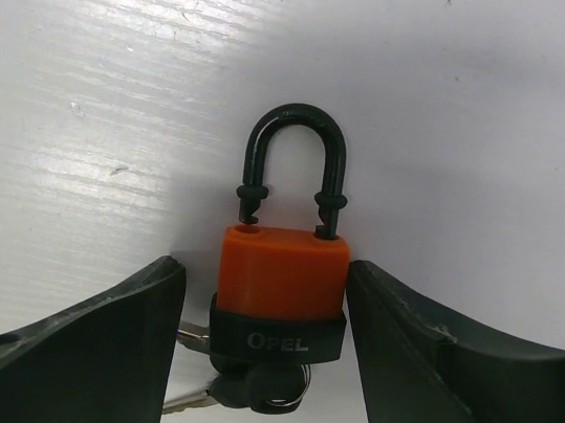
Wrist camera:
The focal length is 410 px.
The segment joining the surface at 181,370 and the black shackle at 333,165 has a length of 10.4 cm.
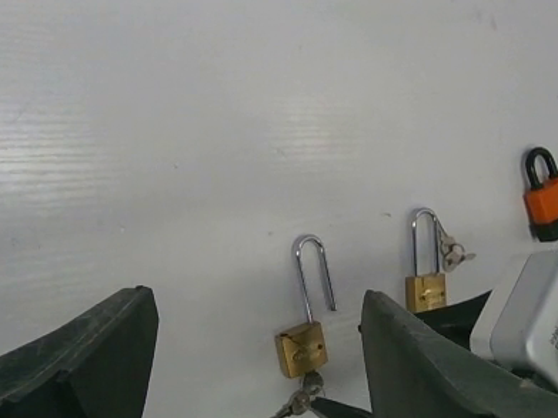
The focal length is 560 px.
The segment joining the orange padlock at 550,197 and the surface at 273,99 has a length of 24.7 cm.
